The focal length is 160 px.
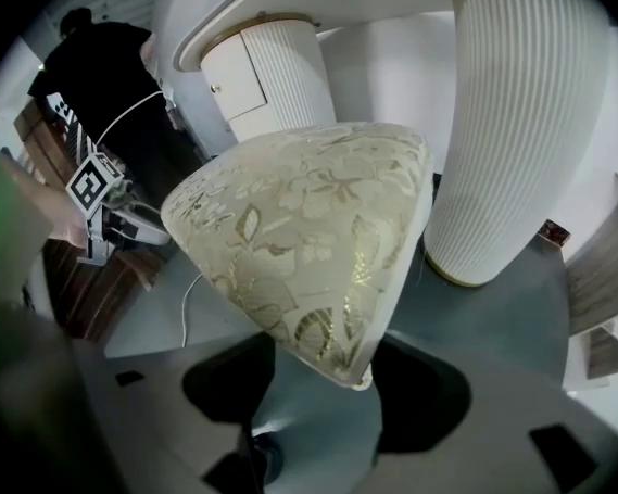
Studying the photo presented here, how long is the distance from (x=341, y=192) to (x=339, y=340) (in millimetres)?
82

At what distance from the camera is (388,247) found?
3.19 inches

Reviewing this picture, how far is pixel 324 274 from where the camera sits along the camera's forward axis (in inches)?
3.11

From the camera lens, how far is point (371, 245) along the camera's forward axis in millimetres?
80

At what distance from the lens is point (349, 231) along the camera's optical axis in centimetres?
8.4

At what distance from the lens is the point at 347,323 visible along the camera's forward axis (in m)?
0.070

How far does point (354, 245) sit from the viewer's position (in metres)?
0.081

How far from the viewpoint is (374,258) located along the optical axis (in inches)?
3.11

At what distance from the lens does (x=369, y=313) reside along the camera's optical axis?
0.235 ft

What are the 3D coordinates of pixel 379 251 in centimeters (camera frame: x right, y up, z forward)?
(3.6, -0.2, 8.0)

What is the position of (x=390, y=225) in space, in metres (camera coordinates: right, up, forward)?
(0.044, 0.012, 0.083)

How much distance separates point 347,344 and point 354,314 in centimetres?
1.5

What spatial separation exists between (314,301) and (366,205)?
5.9 cm

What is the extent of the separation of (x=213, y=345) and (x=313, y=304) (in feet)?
0.168

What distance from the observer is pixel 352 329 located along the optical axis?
0.228 feet

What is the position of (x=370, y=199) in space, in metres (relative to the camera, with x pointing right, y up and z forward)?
(0.036, 0.028, 0.090)
